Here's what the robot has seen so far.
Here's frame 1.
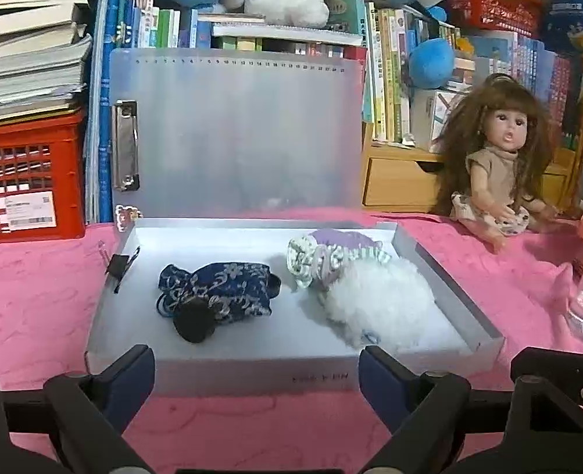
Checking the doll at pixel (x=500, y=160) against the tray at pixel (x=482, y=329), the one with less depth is the tray.
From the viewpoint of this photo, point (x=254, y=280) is 14.0 inches away.
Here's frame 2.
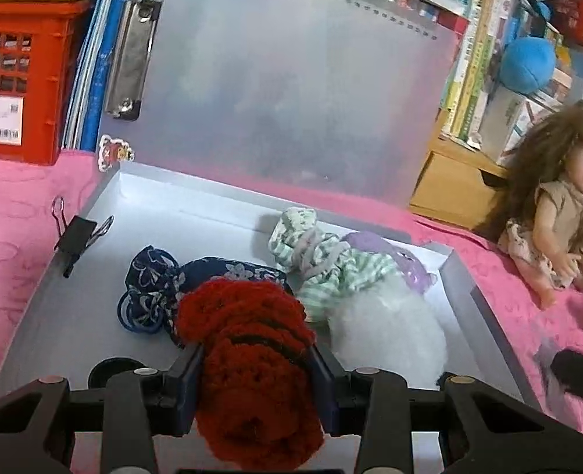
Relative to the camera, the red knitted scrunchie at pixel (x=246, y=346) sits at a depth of 5.3 inches.
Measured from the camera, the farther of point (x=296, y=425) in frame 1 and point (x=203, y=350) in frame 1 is point (x=203, y=350) in frame 1.
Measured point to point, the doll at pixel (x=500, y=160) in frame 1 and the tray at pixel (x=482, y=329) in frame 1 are 14.0 inches apart.
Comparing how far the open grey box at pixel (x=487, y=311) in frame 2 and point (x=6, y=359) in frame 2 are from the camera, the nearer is point (x=6, y=359) in frame 2.
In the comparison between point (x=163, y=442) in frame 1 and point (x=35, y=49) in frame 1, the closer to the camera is point (x=163, y=442) in frame 1.
